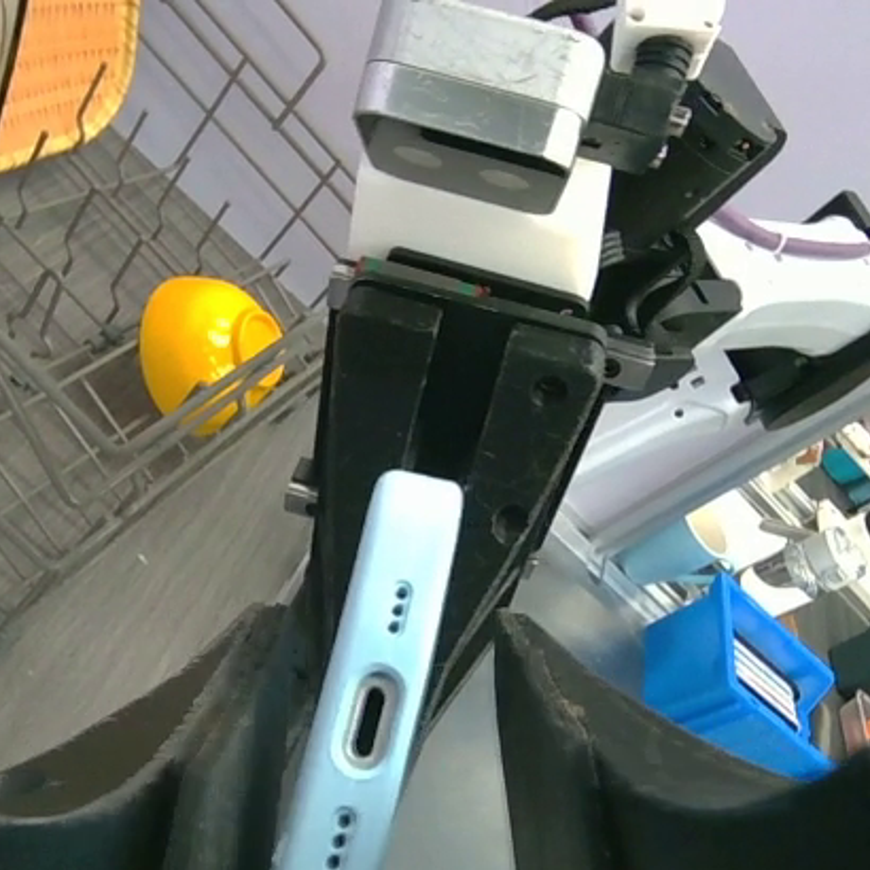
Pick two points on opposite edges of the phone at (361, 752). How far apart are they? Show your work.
True size: about 1.2 cm
Edges: (308, 738), (406, 764)
Size in pixels = sqrt((406 - 308)^2 + (764 - 738)^2) = 101 px
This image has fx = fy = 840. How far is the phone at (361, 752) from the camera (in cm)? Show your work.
Distance = focal length * true size / size in pixels = 840 * 1.2 / 101 = 10.0 cm
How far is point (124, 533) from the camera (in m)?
0.558
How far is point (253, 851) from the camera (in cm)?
9.8
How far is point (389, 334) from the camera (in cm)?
18.4
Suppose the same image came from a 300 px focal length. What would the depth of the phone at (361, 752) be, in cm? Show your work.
Distance = focal length * true size / size in pixels = 300 * 1.2 / 101 = 3.6 cm
